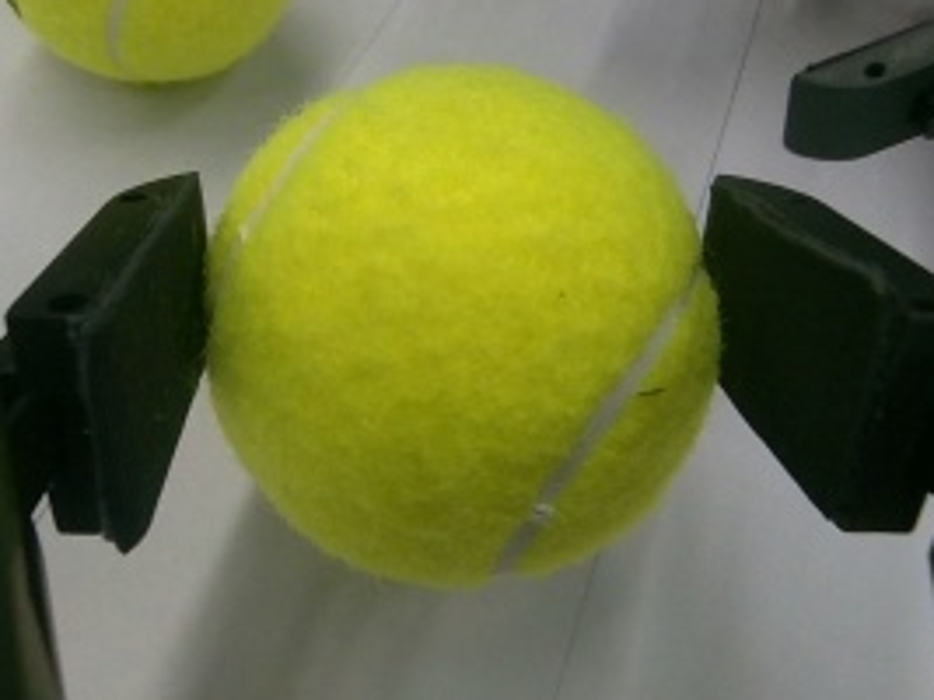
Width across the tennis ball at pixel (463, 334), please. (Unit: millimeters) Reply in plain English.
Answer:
To grasp the tennis ball at pixel (463, 334), the gripper must open about 66 mm.
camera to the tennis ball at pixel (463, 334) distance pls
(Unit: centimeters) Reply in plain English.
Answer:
The estimated depth of the tennis ball at pixel (463, 334) from the camera is 8.5 cm.
